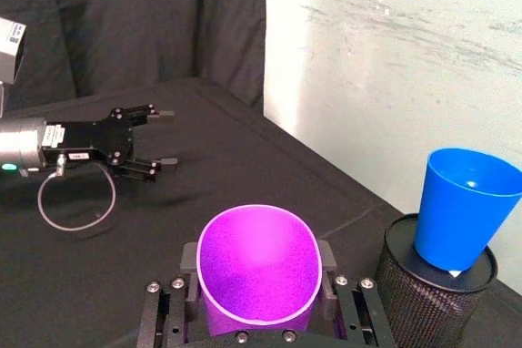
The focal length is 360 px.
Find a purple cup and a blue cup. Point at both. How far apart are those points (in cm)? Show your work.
Purple cup: pixel (258, 253), depth ≈ 17.2 cm
Blue cup: pixel (454, 187), depth ≈ 24.2 cm
Offset across the image ≈ 14.0 cm
Depth offset = 24.2 - 17.2 = 7.0 cm
Distance = sqrt(offset across the image^2 + depth offset^2) = sqrt(14.0^2 + 7.0^2) = 15.7 cm
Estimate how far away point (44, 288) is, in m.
0.375
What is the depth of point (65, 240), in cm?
43.4
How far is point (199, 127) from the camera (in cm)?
68.7
